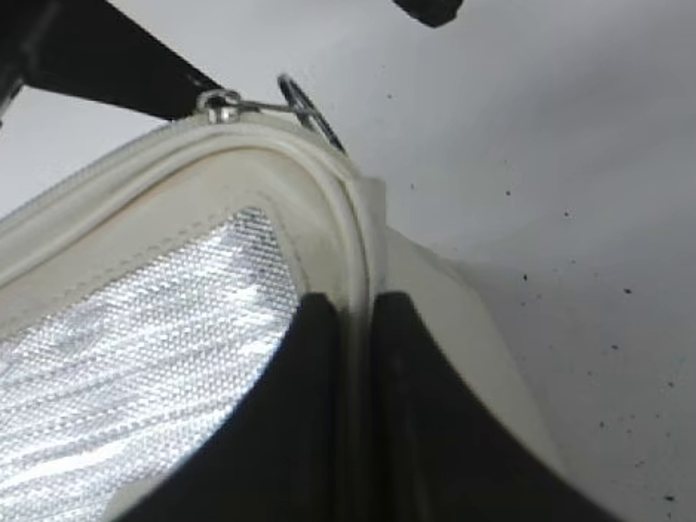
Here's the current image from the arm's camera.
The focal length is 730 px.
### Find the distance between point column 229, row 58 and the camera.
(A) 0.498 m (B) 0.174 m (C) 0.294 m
C

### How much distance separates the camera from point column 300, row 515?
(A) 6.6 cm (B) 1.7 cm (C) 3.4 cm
A

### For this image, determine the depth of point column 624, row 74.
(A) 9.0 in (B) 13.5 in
A

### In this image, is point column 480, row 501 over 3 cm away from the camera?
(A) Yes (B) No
A

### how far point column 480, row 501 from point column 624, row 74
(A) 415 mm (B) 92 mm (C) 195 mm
C

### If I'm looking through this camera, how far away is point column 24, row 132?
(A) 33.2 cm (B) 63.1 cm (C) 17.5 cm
A

